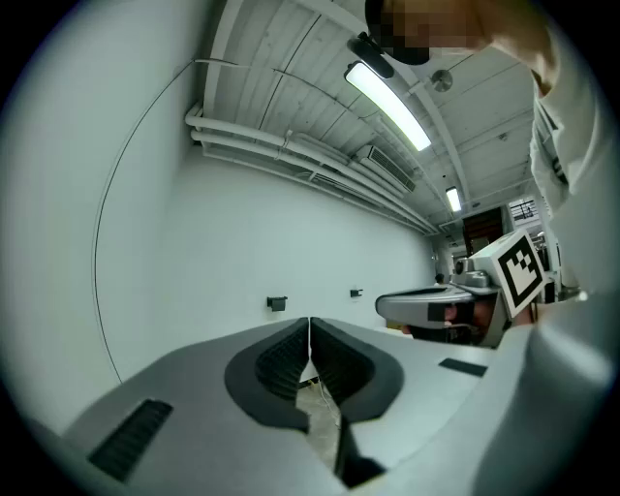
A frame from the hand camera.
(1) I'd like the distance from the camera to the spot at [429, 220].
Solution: Approximately 11.8 ft.
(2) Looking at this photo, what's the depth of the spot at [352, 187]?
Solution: Approximately 6.4 ft.
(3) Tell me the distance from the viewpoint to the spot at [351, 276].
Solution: Approximately 6.5 ft.
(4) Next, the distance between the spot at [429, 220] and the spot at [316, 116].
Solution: Approximately 13.9 ft.
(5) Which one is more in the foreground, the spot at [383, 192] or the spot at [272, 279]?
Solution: The spot at [272, 279].
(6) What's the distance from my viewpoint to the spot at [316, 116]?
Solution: Approximately 4.3 ft.
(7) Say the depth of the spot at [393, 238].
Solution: Approximately 9.4 ft.
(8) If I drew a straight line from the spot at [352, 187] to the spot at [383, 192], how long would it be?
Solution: Approximately 1.8 ft.
